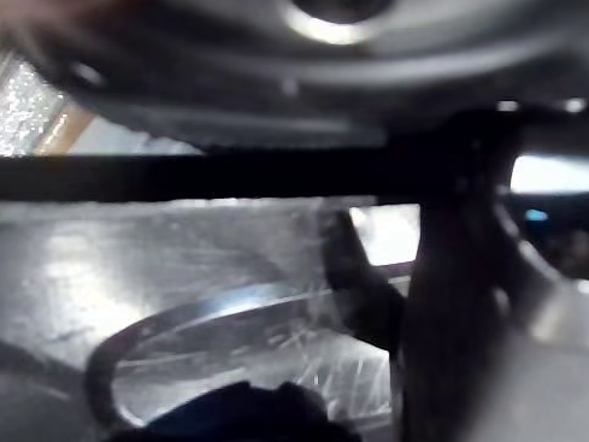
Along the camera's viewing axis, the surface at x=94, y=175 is 7.1 centimeters out.
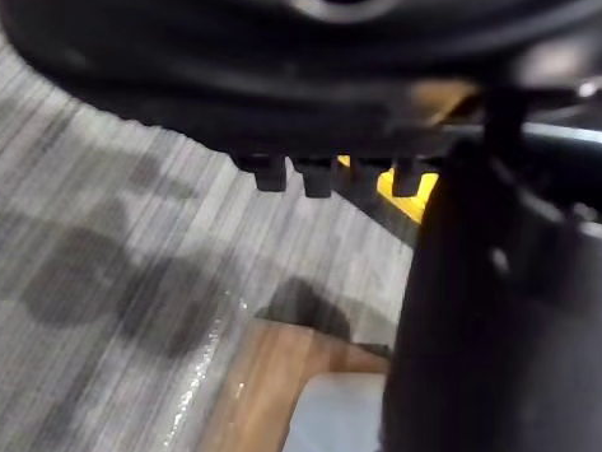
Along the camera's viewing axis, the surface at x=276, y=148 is 8.3 centimeters out.
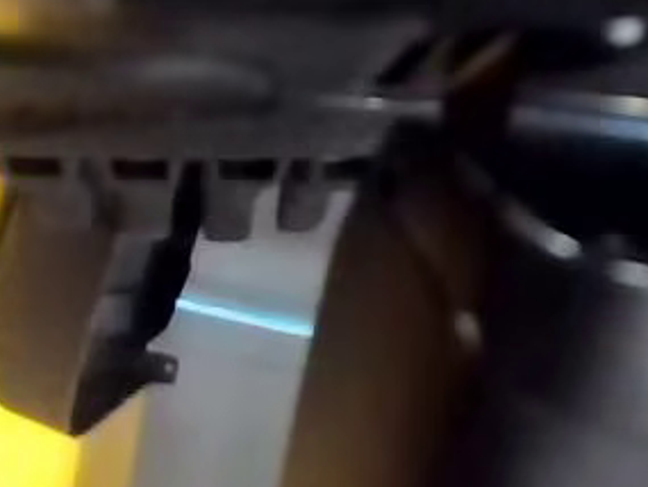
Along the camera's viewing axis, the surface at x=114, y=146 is 7.0 centimeters out.
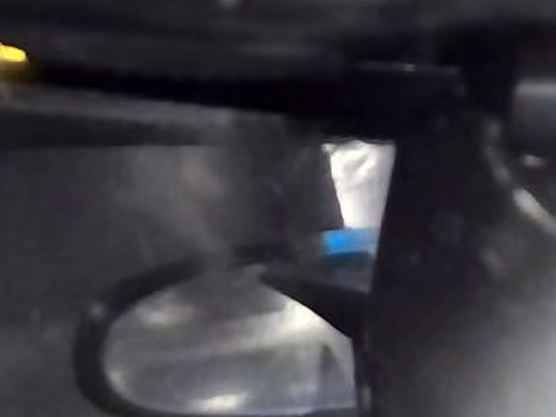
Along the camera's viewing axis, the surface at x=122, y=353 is 11.1 centimeters out.
